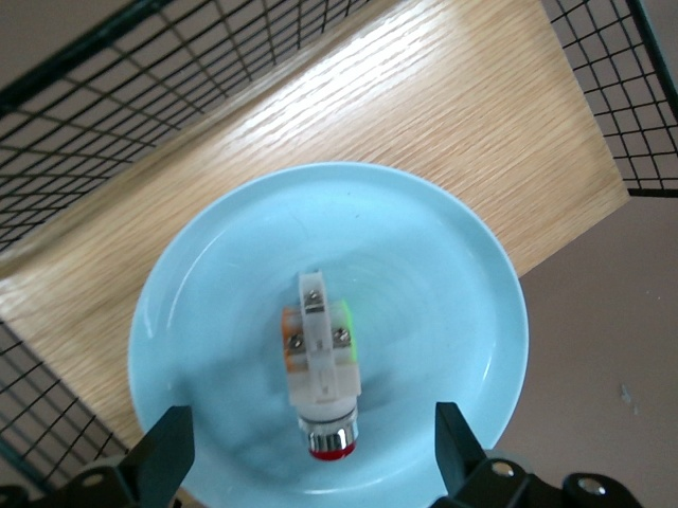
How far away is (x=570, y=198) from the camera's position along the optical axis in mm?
216

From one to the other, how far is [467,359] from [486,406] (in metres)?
0.027

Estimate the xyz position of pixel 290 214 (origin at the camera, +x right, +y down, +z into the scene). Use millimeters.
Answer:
(-24, -21, 193)

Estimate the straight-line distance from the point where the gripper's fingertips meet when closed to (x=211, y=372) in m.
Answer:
0.067

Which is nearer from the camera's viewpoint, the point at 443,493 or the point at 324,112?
the point at 324,112

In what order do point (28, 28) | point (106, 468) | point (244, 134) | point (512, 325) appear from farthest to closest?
1. point (28, 28)
2. point (512, 325)
3. point (244, 134)
4. point (106, 468)

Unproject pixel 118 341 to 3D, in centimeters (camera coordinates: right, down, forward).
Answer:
(-10.8, 4.0, 19.6)

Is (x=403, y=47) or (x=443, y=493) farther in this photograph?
(x=443, y=493)

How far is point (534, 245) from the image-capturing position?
0.713ft

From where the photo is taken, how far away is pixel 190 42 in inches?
4.49

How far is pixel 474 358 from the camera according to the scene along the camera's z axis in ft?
0.719

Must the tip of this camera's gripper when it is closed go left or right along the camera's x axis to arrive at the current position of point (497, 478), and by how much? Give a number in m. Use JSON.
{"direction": "right", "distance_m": 0.049}

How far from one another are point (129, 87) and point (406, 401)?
191 millimetres

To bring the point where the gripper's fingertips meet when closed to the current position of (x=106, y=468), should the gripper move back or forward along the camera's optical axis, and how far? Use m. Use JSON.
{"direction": "back", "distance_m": 0.057}

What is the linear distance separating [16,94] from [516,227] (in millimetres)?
206

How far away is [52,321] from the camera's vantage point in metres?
0.190

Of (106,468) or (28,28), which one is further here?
(28,28)

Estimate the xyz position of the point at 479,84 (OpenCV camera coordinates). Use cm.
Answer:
(6.7, -8.5, 19.9)

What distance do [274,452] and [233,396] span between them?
0.126 feet

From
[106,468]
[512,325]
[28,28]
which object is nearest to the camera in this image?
[106,468]

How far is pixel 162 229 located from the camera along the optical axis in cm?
19.0

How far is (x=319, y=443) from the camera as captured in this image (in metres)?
0.183

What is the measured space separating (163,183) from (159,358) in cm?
8.1

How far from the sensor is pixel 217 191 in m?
0.190

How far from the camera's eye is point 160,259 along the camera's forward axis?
0.176m

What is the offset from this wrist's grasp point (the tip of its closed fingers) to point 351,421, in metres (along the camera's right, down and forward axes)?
(0.014, 0.012, 0.022)

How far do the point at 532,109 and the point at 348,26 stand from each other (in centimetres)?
10.0
